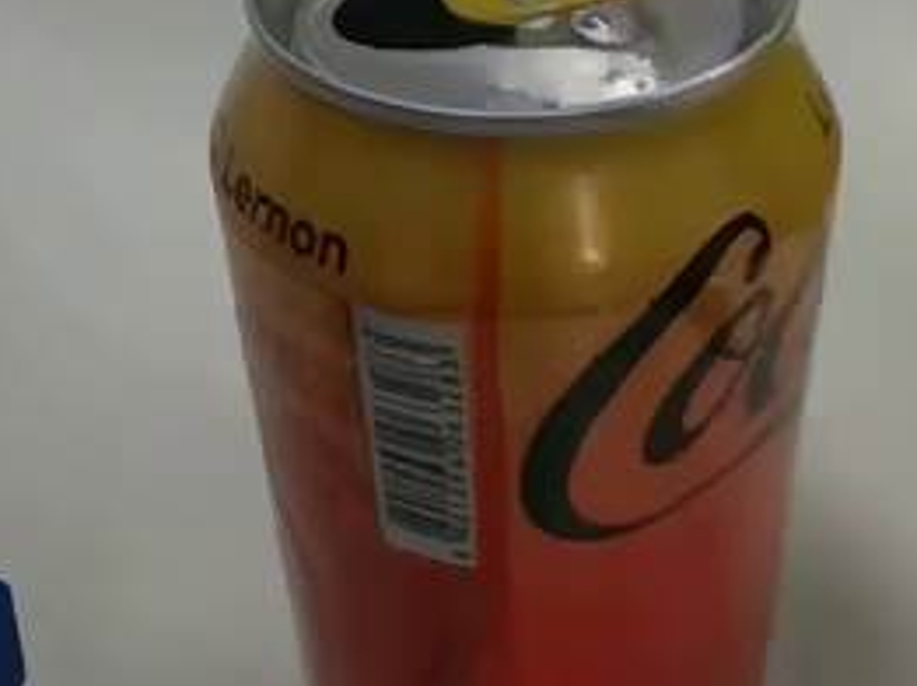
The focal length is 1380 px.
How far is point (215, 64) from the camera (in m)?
0.369
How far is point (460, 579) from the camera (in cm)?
14.4
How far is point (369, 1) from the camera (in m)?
0.136
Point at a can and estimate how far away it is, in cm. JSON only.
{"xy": [526, 257], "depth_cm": 12.1}
